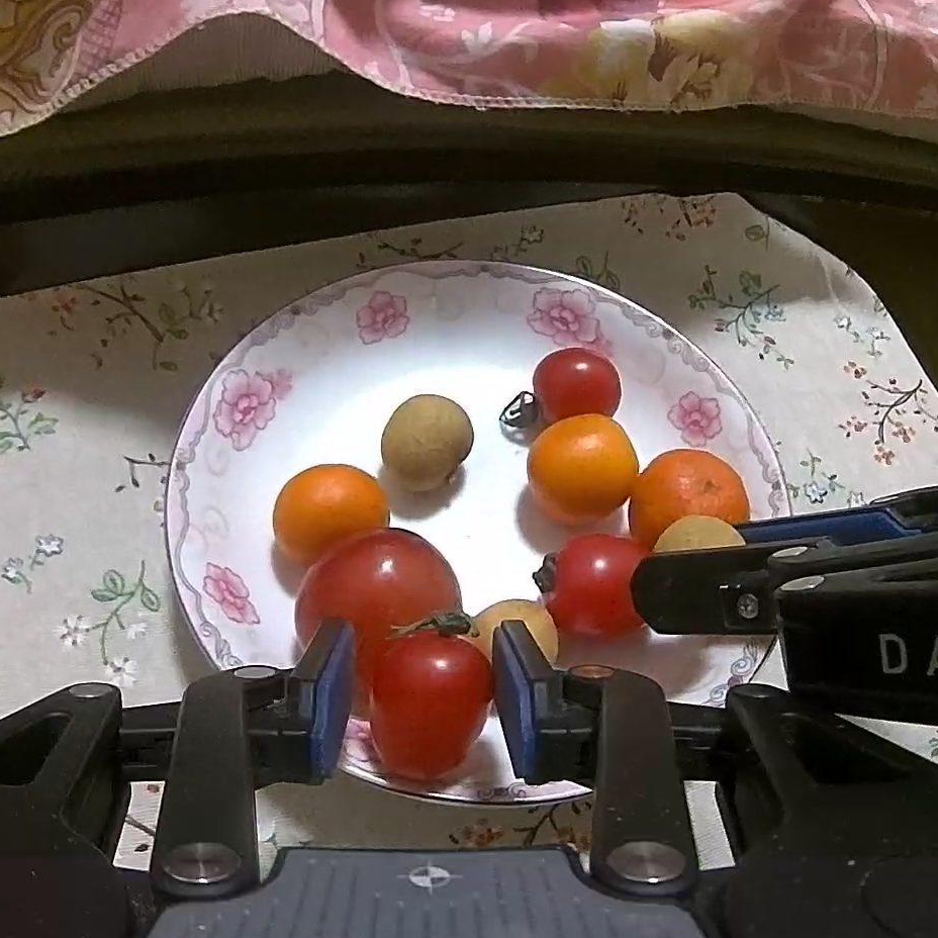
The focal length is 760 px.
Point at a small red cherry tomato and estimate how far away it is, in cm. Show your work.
Pixel: (584, 582)
Edge pixels: (587, 636), (591, 532)
Size in pixels = √((591 − 587)² + (636 − 532)²) = 104 px
Actual size ≈ 2.8 cm
Distance = focal length × actual size / size in pixels = 760 × 2.8 / 104 = 20.5 cm
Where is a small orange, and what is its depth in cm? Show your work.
Pixel: (320, 504)
Edge pixels: (273, 532), (377, 481)
Size in pixels = √((377 − 273)² + (532 − 481)²) = 116 px
Actual size ≈ 3.2 cm
Distance = focal length × actual size / size in pixels = 760 × 3.2 / 116 = 21.0 cm
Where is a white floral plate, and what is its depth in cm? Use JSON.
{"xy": [309, 386], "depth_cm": 24.6}
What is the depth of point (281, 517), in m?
0.203
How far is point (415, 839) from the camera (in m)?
0.181
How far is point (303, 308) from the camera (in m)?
0.245
